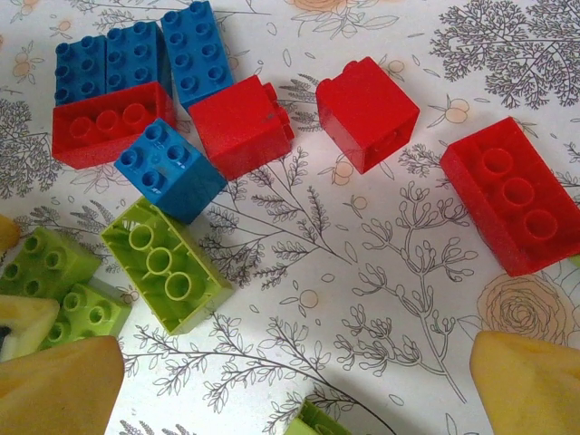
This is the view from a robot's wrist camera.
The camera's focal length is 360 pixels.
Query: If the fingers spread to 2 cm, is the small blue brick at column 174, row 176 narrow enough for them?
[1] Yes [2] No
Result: [2] No
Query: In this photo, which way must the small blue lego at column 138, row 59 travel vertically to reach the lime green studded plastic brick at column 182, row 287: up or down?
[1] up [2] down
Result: [2] down
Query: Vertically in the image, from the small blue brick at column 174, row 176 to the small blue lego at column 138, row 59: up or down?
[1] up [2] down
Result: [1] up
